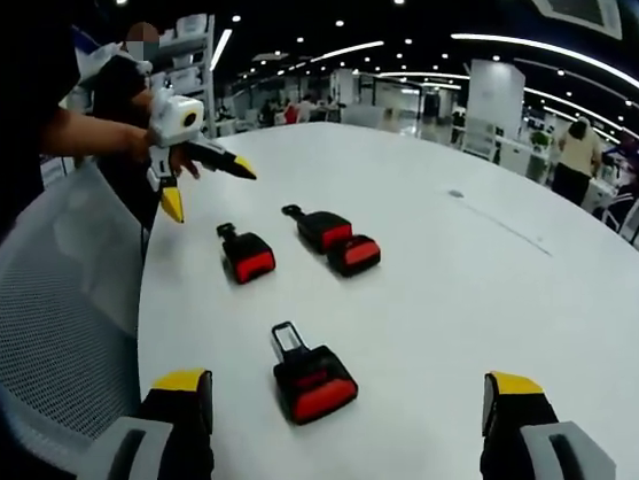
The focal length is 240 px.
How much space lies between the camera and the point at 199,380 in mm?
84

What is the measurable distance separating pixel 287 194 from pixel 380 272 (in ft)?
0.94

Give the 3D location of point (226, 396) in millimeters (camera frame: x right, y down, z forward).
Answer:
(-78, 123, 155)

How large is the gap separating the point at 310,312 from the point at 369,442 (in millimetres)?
134

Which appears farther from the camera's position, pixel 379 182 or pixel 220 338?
pixel 379 182

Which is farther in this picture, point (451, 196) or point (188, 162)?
point (451, 196)

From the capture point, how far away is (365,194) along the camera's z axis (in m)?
0.47

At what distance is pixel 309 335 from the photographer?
0.680ft

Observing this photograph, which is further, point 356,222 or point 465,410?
point 356,222

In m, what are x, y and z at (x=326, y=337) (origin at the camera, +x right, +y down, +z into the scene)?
(0.005, 0.086, 0.205)

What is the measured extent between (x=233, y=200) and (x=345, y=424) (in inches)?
17.95

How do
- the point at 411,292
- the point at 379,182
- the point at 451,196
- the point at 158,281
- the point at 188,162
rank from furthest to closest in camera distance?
the point at 379,182, the point at 451,196, the point at 188,162, the point at 158,281, the point at 411,292

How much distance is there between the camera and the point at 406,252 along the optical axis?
1.005 ft

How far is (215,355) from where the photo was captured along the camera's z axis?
18.9 centimetres

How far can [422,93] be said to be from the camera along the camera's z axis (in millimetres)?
4738

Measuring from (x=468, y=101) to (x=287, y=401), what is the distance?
5.56 m

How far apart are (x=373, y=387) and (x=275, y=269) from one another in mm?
178

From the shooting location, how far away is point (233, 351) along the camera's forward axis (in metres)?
0.19

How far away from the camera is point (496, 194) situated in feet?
1.65

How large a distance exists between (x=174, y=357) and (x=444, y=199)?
0.52 m

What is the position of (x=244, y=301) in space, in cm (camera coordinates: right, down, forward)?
(-8.0, 6.4, 24.6)

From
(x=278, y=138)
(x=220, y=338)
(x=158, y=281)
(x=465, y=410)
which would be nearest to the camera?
(x=465, y=410)

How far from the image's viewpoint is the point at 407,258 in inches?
11.56
